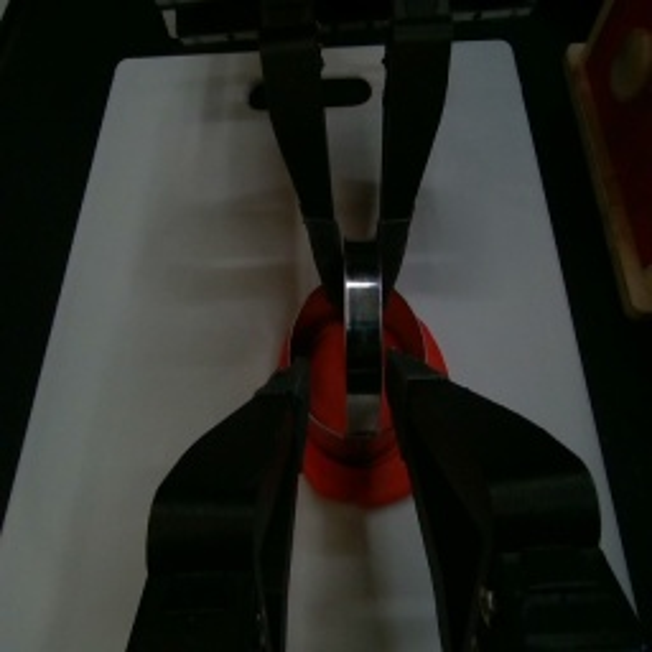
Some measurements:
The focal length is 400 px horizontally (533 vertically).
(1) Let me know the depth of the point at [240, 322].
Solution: 8.4 in
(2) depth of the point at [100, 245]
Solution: 9.3 in
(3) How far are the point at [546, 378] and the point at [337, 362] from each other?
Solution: 4.0 in
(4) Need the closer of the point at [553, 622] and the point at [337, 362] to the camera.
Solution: the point at [553, 622]
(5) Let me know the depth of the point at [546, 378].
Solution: 7.6 in
